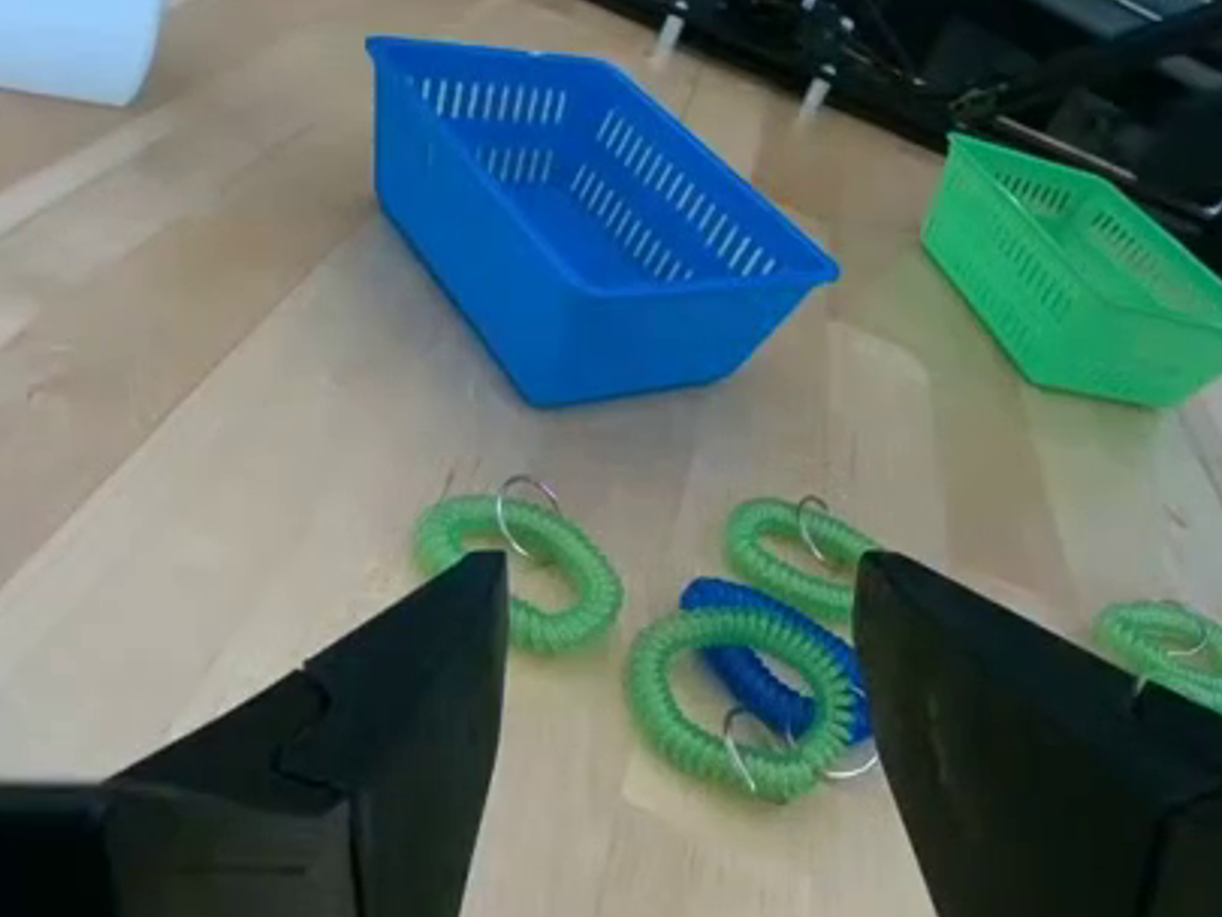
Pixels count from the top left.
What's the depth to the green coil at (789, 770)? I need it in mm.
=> 241 millimetres.
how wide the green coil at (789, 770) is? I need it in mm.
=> 60 millimetres.
